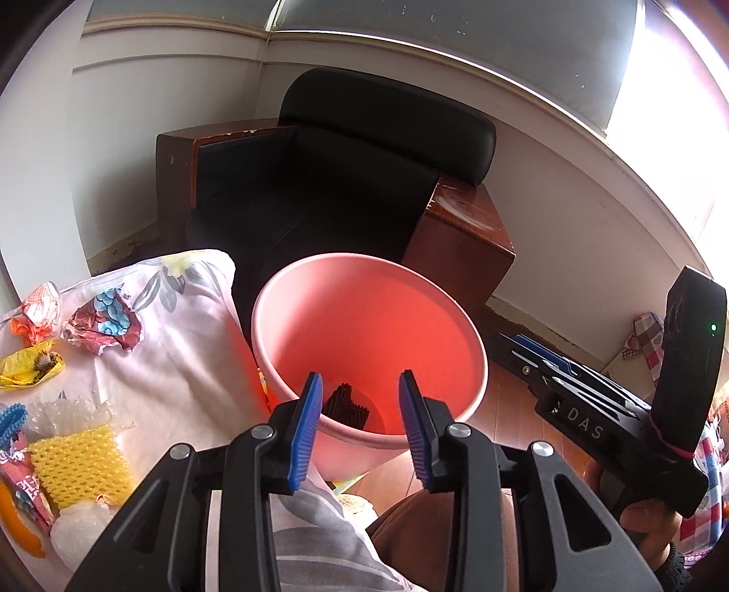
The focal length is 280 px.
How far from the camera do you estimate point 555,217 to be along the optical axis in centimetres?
92.5

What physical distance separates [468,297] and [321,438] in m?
0.405

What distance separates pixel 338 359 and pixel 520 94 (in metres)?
1.082

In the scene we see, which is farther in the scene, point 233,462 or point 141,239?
point 141,239

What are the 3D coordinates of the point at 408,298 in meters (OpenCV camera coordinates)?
(0.057, -0.014, 0.344)

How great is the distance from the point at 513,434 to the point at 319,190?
1076mm

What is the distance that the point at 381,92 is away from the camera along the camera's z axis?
0.779 metres

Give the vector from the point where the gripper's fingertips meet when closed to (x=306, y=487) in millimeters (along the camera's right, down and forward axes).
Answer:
(-37, 84, 27)

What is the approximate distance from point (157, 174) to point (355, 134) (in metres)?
0.662

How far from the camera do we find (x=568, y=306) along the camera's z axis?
1.127 metres

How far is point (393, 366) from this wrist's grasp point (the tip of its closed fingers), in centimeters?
27.0

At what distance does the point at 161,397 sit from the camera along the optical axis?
17.3cm

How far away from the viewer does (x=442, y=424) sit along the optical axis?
0.084 metres

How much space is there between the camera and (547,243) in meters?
1.007

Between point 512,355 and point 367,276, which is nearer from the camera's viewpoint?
point 512,355

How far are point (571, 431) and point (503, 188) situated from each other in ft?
3.709

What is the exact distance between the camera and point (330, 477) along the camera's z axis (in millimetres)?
315

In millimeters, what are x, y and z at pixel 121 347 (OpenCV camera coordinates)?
(-215, 34, 181)

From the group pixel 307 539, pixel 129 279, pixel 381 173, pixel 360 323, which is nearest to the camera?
pixel 307 539

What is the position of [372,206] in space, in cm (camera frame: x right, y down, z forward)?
(3.5, -33.7, 88.1)

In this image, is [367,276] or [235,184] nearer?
[367,276]

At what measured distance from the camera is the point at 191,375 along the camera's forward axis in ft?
0.621

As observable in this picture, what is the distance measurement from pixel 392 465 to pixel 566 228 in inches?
44.19

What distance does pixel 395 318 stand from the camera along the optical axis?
0.362 metres

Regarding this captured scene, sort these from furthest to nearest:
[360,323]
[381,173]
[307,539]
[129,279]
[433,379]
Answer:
[381,173], [360,323], [433,379], [129,279], [307,539]

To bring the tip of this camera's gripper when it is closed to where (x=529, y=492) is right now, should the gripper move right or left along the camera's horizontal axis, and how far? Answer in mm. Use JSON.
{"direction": "right", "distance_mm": 46}

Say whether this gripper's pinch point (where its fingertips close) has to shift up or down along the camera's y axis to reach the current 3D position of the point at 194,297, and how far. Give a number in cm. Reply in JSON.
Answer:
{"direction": "up", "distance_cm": 4.6}
